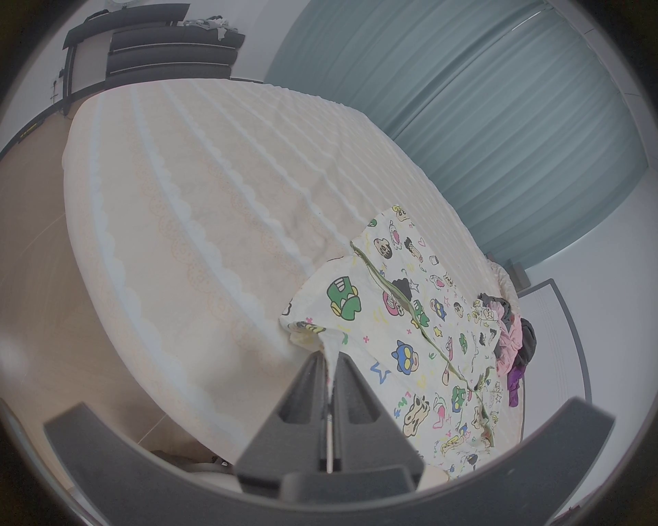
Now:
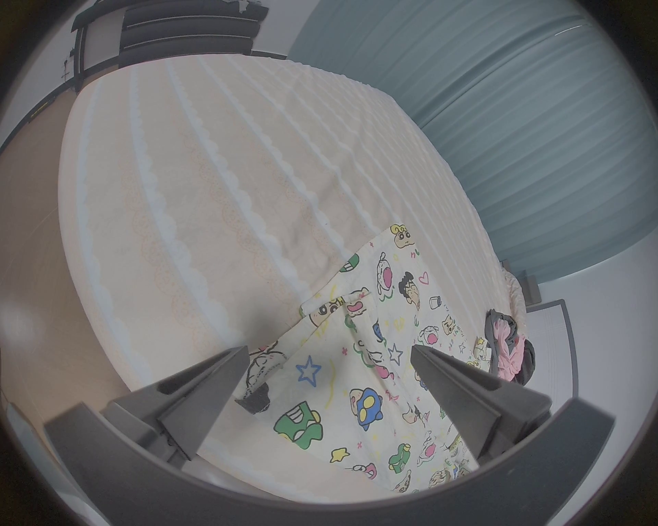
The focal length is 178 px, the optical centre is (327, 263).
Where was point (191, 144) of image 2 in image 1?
[198, 149]
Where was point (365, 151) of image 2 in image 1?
[344, 158]
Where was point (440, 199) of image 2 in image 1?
[417, 198]
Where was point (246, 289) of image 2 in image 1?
[257, 260]
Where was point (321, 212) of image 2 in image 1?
[314, 203]
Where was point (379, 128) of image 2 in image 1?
[355, 140]
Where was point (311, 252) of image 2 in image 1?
[310, 234]
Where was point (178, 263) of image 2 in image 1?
[194, 237]
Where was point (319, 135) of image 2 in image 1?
[304, 145]
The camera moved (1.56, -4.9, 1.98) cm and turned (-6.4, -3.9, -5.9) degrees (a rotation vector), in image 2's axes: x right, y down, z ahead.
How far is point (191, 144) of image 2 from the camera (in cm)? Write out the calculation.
In image 1: (198, 149)
Lens distortion: too large to triangulate
Depth by eye ≈ 14.9 cm
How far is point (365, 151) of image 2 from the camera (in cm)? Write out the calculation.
In image 1: (344, 158)
Lens distortion: too large to triangulate
Depth by eye ≈ 33.9 cm
